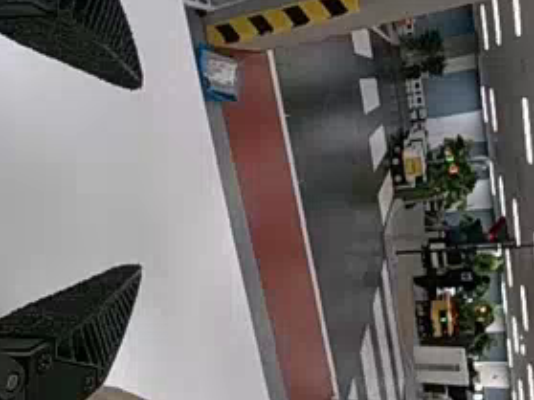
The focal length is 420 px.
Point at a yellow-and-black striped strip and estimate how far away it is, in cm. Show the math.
Pixel: (309, 12)
Endpoints: (207, 37), (356, 0)
Span in the image = sqrt((356 - 207)^2 + (37 - 0)^2) = 154 px
Real span ≈ 78.3 cm
Distance = focal length * real span / span in the image = 420 * 78.3 / 154 = 213.5 cm
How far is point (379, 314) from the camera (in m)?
5.570
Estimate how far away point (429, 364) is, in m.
6.912
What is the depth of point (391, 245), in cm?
691.7
